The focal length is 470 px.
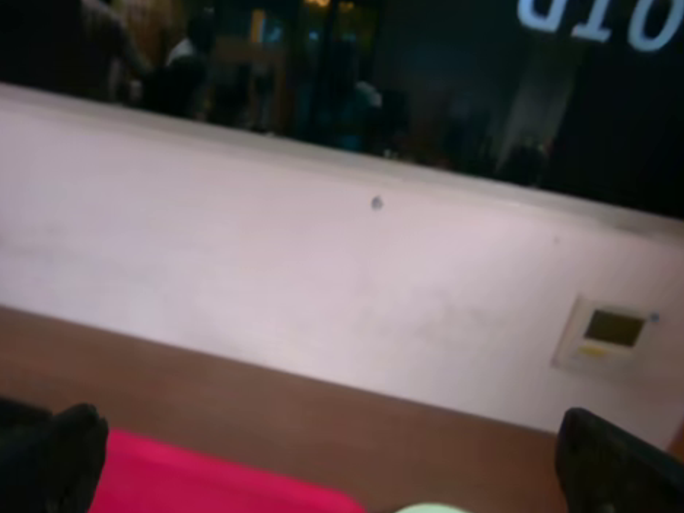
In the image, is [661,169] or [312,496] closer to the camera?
[312,496]

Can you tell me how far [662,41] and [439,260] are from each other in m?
0.410

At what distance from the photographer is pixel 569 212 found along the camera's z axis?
2.306ft

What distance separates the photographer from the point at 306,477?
24.70 inches

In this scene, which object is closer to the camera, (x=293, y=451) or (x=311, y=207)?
(x=293, y=451)

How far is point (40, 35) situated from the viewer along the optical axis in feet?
2.286

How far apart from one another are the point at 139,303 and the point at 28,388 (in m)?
0.217

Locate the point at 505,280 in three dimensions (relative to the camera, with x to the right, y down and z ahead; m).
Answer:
(0.254, 0.038, 0.745)

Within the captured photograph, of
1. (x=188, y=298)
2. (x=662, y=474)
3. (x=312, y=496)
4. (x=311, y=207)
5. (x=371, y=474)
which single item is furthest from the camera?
(x=188, y=298)

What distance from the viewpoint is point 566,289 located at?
2.421 feet

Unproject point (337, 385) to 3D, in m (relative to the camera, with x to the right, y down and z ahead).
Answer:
(-0.008, 0.228, 0.835)

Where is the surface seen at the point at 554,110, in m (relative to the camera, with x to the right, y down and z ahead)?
(0.296, -0.204, 0.664)

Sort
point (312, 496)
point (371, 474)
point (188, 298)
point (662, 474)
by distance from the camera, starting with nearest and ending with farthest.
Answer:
point (662, 474), point (312, 496), point (371, 474), point (188, 298)

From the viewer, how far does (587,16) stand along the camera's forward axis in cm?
62.4

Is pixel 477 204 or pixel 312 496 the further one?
pixel 477 204

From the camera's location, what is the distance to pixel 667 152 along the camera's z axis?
2.183ft

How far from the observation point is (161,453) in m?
0.600

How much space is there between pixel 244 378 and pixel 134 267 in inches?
10.64

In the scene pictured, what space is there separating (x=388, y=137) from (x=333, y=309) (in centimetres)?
29.4

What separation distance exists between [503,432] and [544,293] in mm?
251

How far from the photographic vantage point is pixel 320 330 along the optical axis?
81.2cm

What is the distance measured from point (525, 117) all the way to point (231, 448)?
619mm

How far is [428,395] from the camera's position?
2.731 ft
